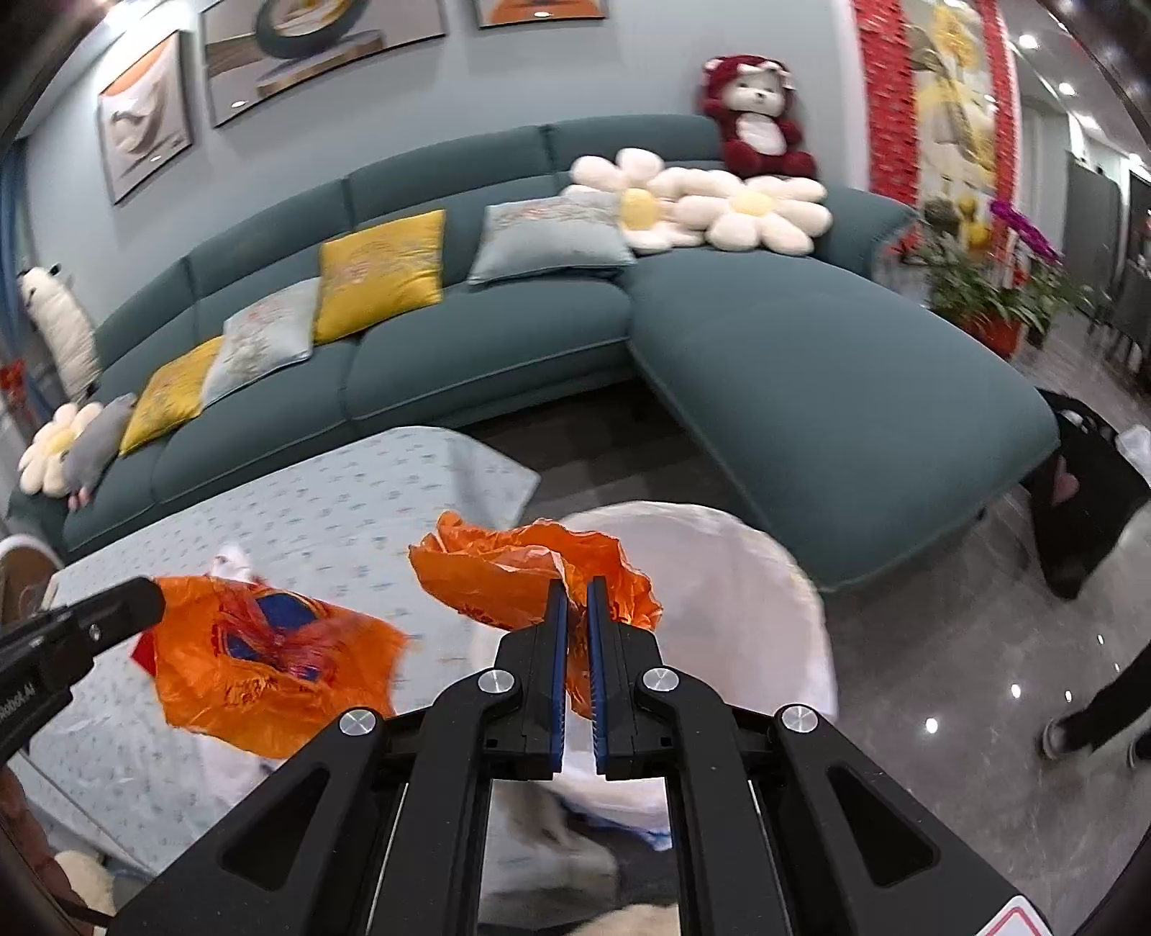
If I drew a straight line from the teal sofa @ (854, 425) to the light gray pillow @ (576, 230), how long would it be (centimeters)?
Roughly 85.9 centimeters in a straight line.
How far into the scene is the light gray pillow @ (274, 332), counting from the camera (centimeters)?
That's 99.1 centimeters.
